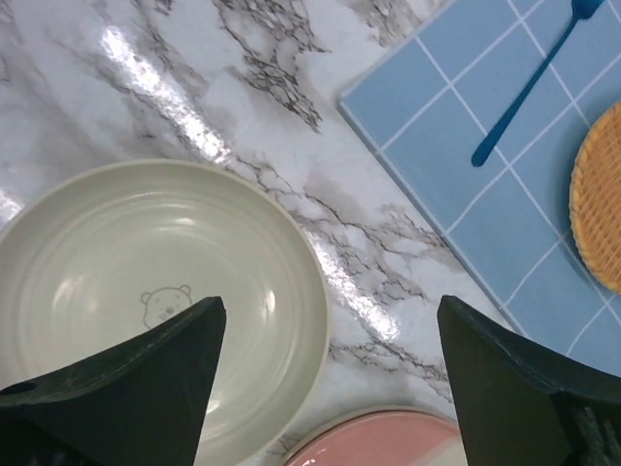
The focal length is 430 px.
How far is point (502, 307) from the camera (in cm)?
35.9
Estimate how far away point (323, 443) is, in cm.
31.3
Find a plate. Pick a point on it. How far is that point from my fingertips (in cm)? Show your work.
Where the fingertips would meet: pixel (329, 306), depth: about 14.9 cm
Plate: pixel (135, 241), depth: about 26.8 cm
Forward = object depth - fingertip depth = 26.8 - 14.9 = 11.9 cm
Right of the fingertips: about -12.6 cm
Down from the fingertips: about -2.5 cm
Straight-line distance = sqrt(forward^2 + right^2 + down^2) = sqrt(11.9^2 + (-12.6)^2 + (-2.5)^2) = 17.5 cm
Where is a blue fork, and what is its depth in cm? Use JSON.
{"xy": [589, 2], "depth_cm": 35.3}
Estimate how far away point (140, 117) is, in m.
0.28
